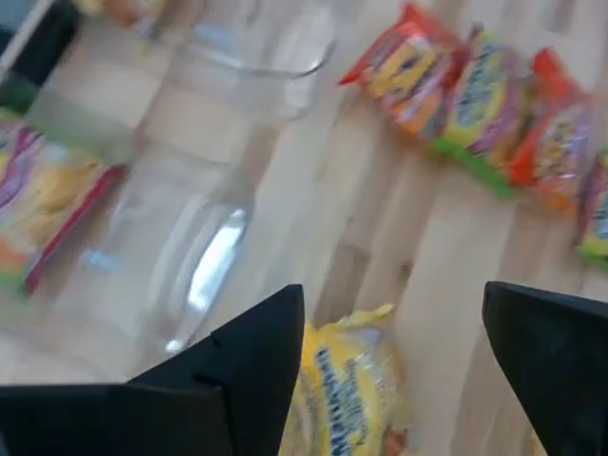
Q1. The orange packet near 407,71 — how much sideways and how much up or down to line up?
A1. 4.1cm to the right, 6.7cm up

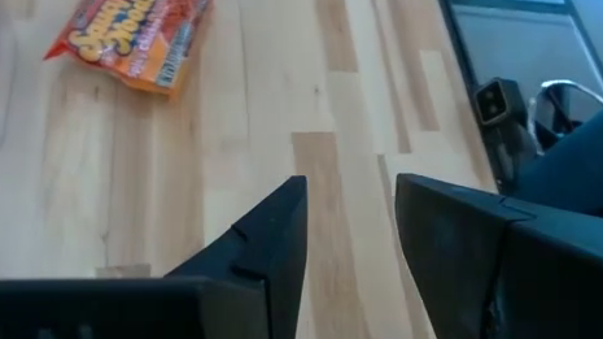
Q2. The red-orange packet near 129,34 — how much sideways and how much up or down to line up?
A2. 17.6cm to the left, 0.1cm up

